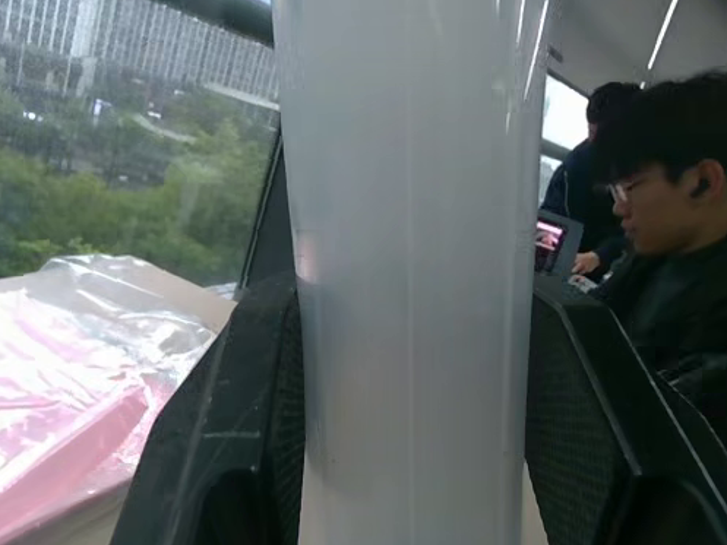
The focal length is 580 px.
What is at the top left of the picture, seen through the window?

It is a large building with many rows of windows.

If you measured straight from the surface at (288, 138) to the translucent barrel at (413, 269) with a ruler, what would you get? No need to be exact. Tell me briefly.

Estimated: 24mm.

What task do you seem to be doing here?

I seem to be gripping or handling a clear, cloudy plastic cylinder.

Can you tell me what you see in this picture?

A translucent tube-like object stands between two black gripper jaws, with pink material under clear plastic on the left, a window behind it, and two people on the right, one wearing glasses.

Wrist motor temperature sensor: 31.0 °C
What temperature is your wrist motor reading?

My wrist motor is reading 31.0 °C.

what depth is the surface at (525, 271) at
No need to be exact. Answer in a sentence.

The surface at (525, 271) sits about 75mm away.

depth check: the surface at (49, 449) vs the translucent barrel at (413, 269), which is farther
Answer in a sentence.

The surface at (49, 449) is further.

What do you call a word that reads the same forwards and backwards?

It is called a palindrome.

